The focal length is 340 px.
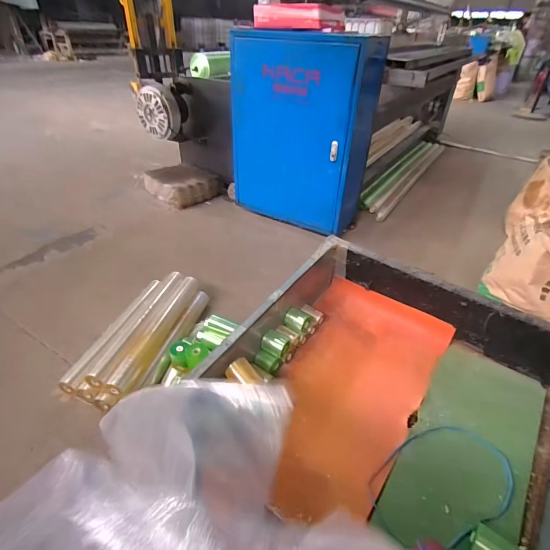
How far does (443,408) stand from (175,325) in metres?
0.879

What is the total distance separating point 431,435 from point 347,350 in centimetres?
31.8

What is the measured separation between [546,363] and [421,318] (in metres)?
0.341

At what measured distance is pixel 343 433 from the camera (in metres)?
0.903

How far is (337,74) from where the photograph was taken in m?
1.366

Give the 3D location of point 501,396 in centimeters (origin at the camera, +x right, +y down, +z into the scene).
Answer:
(62.9, 33.8, 94.4)

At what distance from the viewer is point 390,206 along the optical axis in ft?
6.927

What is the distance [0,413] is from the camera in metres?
1.264

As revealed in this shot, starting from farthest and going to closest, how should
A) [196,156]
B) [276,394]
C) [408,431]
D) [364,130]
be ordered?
1. [196,156]
2. [364,130]
3. [408,431]
4. [276,394]

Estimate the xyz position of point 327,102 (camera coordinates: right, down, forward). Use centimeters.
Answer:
(22.2, -73.4, 144.8)

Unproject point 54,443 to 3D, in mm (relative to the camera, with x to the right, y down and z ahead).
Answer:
(-663, 509, 1023)

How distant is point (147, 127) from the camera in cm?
204.2

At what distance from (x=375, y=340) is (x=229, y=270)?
2.897 feet

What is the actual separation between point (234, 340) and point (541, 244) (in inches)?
34.27

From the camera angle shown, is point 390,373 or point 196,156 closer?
point 390,373

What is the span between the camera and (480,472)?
79.8cm

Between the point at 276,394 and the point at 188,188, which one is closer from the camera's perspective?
the point at 276,394

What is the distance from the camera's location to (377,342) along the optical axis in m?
1.096

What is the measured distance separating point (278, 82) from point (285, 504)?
158.5cm

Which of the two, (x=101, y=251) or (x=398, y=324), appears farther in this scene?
(x=101, y=251)

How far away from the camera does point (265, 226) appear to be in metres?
2.048

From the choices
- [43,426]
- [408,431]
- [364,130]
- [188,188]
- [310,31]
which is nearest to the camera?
[408,431]

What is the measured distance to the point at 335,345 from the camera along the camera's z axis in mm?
1105
